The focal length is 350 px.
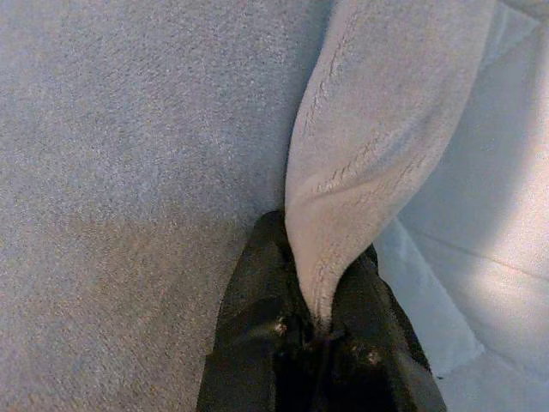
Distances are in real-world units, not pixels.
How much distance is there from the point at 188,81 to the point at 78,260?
51 mm

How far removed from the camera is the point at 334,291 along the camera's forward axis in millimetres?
65

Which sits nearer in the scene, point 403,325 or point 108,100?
point 403,325

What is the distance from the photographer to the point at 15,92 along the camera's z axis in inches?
3.43

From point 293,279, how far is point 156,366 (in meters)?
0.041

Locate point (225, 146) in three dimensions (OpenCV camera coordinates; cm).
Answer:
(-1.2, -1.5, 8.7)

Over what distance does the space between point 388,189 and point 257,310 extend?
34 millimetres

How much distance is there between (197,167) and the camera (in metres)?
0.087

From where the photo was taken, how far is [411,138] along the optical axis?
6.9cm

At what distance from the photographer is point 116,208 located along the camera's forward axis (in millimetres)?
86

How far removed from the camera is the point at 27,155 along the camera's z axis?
0.288 feet

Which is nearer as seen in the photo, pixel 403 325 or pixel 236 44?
pixel 403 325

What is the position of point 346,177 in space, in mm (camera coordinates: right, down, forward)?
(15, -6, 73)

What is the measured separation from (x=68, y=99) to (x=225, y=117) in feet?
0.131

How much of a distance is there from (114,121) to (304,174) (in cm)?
4.9

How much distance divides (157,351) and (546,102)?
13.2cm

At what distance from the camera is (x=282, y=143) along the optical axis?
8.9cm

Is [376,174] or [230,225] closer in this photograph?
[376,174]

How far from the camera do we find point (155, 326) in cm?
8.2

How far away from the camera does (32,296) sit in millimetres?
83

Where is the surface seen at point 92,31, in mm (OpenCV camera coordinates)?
(-44, -43, 85)
